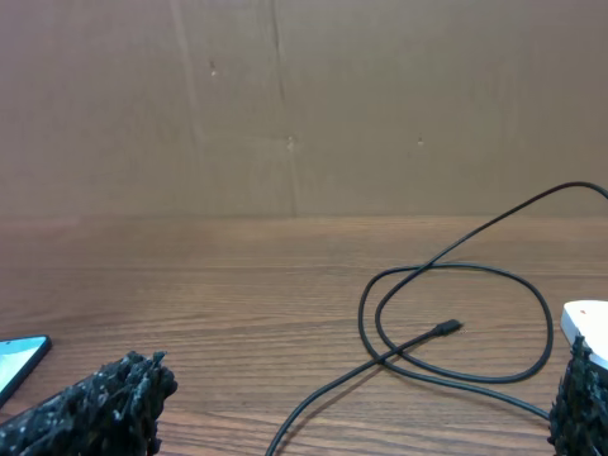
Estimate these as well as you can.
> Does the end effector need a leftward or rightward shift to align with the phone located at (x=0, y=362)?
Left
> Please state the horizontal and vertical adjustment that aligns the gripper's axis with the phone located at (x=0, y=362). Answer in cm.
Left by 32.9 cm, down by 19.3 cm
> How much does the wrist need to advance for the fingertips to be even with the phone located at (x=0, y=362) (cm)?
20.9 cm
